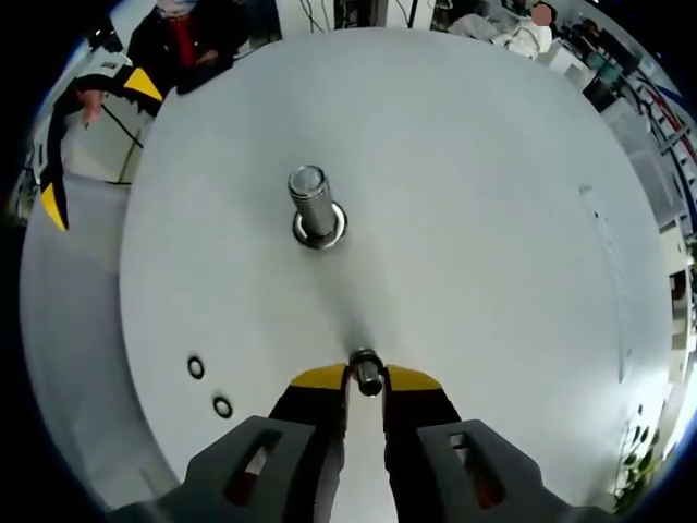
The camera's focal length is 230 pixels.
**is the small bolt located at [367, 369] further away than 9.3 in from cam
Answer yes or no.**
no

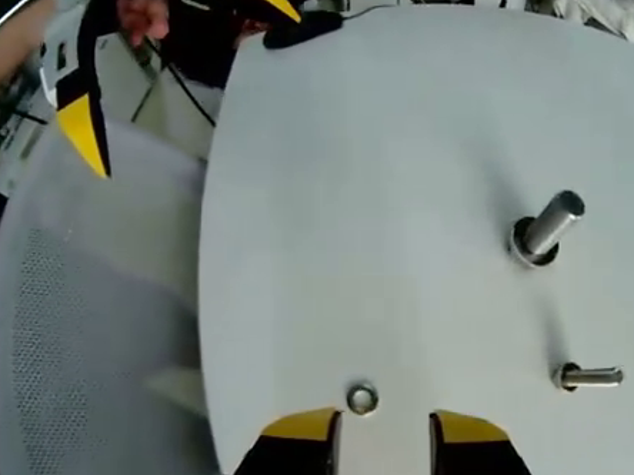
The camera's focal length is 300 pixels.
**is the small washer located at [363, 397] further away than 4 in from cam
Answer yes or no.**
yes

